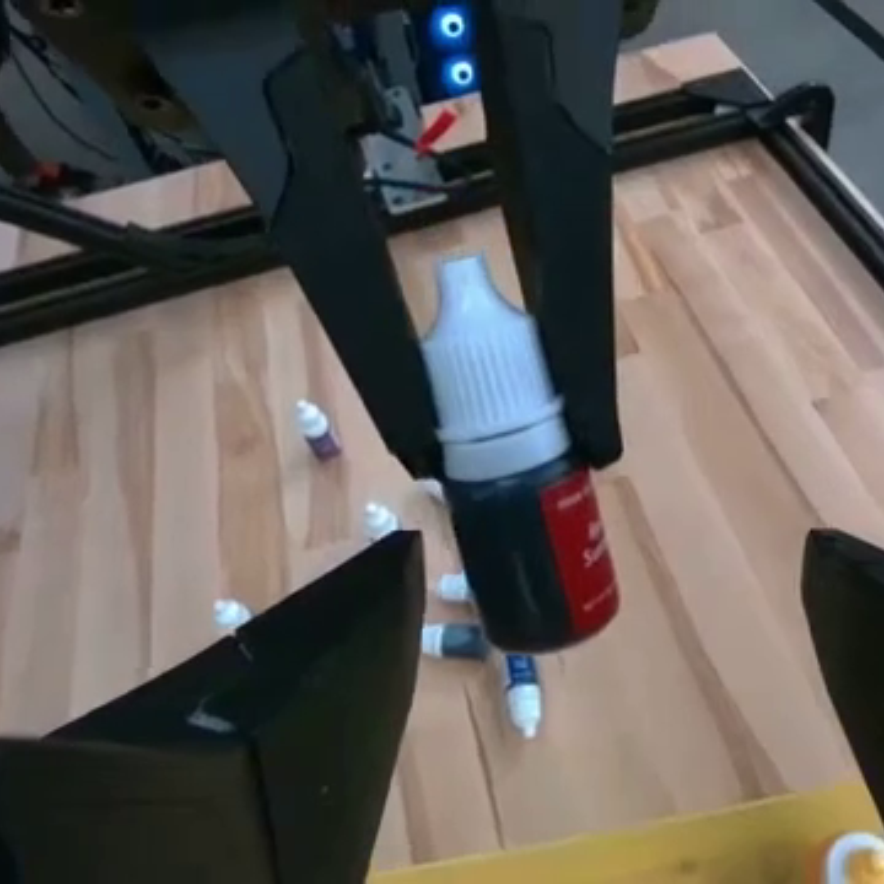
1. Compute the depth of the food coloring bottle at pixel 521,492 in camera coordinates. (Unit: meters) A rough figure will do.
0.09 m
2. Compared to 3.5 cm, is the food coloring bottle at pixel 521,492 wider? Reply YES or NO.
NO
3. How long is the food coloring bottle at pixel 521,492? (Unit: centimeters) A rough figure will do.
5 cm
